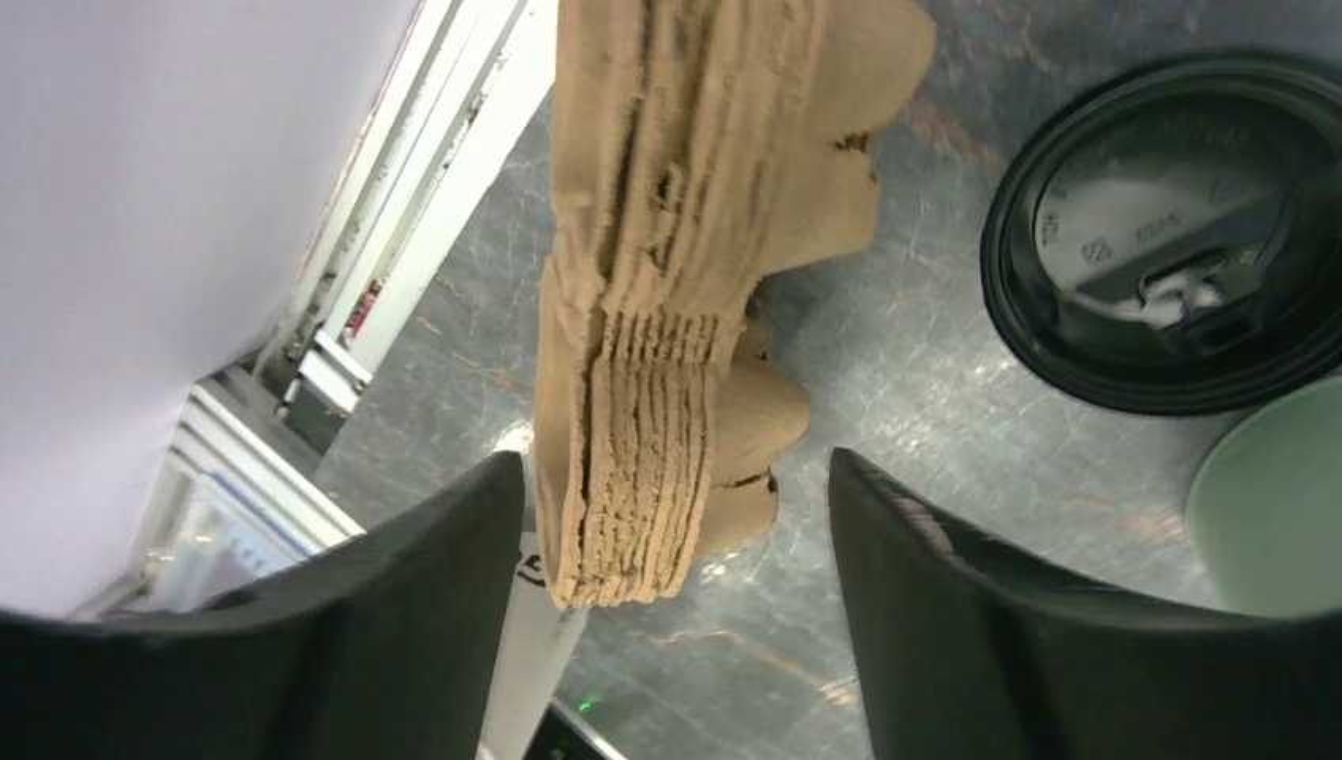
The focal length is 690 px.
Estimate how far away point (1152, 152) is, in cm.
17.6
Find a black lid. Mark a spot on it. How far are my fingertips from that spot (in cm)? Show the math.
Where the fingertips would meet: pixel (672, 468), depth ≈ 14.9 cm
Black lid: pixel (1162, 233), depth ≈ 18.3 cm
Ahead = object depth - fingertip depth = 18.3 - 14.9 = 3.4 cm
Right of the fingertips ≈ 13.2 cm
Down from the fingertips ≈ -5.9 cm
Total distance = sqrt(ahead^2 + right^2 + down^2) = sqrt(3.4^2 + 13.2^2 + (-5.9)^2) = 14.9 cm
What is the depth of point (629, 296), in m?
0.16
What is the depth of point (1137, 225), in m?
0.18
